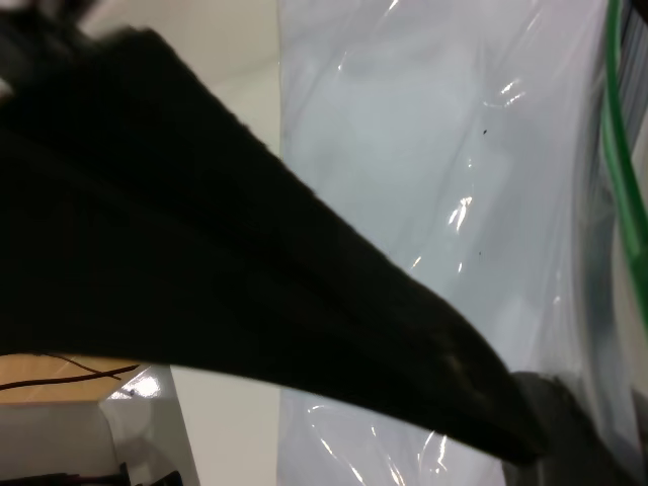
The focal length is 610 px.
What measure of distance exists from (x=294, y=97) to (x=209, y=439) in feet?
0.603

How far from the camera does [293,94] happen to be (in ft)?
1.043

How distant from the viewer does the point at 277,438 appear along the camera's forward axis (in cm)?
29.5

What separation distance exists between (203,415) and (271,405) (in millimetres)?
50

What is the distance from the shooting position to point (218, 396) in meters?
0.324

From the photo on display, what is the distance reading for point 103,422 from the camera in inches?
31.57

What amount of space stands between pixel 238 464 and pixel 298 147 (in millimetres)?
161

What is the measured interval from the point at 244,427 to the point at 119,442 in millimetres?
555

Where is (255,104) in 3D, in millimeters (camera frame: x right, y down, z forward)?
(-34, -78, 334)

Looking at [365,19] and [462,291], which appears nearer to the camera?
[462,291]

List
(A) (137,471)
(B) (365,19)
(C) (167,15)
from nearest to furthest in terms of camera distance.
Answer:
1. (B) (365,19)
2. (C) (167,15)
3. (A) (137,471)

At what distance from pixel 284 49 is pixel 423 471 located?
218mm

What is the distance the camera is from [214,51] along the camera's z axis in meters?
0.363

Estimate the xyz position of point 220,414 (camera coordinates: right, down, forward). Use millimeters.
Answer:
(-51, 87, 321)

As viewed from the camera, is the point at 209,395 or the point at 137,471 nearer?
the point at 209,395

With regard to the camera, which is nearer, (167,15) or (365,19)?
(365,19)

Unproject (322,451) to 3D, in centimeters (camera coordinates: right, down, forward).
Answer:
(0.2, 9.1, 27.9)

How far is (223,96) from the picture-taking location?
35.3 cm

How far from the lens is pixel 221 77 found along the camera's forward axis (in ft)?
1.167

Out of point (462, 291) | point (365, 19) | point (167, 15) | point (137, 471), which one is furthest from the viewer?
point (137, 471)

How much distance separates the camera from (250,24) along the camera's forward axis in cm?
34.5

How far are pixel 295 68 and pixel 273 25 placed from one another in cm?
3.3

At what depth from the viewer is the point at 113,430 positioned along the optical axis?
80.5 cm
